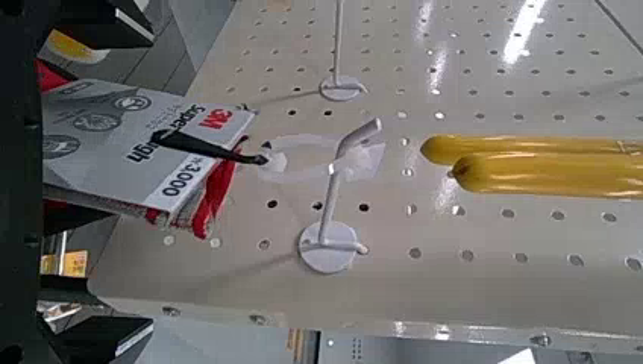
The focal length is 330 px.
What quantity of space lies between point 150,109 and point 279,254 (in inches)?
3.93

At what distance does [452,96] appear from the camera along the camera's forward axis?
263mm

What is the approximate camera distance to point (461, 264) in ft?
0.589

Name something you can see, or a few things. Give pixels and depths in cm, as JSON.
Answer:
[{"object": "white hook", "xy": [331, 194], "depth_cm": 14.3}, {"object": "card", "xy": [129, 144], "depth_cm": 11.9}, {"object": "red glove", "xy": [208, 197], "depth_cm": 12.1}]

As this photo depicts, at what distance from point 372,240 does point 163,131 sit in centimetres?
12.3

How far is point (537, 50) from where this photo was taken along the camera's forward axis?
29.5cm

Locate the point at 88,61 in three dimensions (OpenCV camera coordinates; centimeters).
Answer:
(-15.9, -8.3, 22.0)

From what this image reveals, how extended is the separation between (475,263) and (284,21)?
0.306 m

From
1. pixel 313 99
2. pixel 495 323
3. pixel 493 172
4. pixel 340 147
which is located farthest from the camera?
pixel 313 99

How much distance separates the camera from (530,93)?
261 mm

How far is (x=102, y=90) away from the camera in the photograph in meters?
0.148

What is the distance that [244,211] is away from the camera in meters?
0.207

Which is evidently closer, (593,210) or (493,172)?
(493,172)

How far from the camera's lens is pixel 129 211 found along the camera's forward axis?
0.099 metres

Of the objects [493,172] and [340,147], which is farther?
[340,147]

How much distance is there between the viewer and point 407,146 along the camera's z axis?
233 millimetres

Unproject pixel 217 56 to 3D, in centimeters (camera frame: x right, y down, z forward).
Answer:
(-10.2, -12.4, 31.7)

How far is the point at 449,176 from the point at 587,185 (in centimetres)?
12.9
